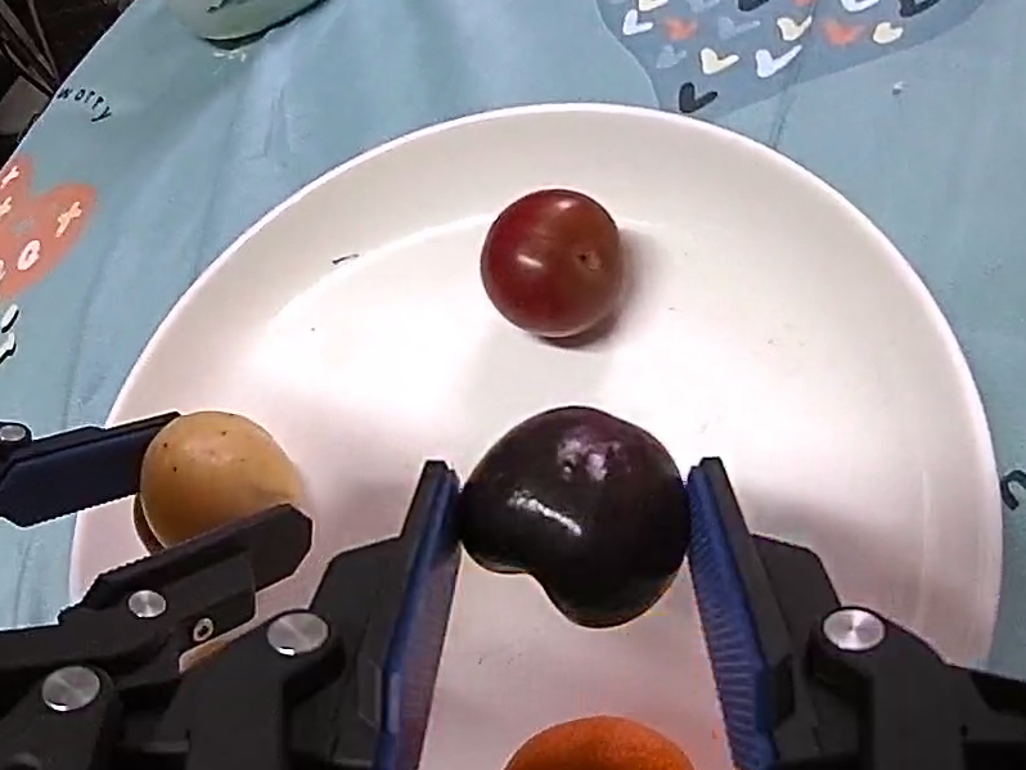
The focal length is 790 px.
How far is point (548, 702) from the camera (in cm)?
17.1
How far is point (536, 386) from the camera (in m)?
0.221
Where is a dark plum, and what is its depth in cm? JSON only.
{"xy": [571, 510], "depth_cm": 10.8}
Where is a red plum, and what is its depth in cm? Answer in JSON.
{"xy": [550, 262], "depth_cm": 20.3}
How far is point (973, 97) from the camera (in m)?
0.241
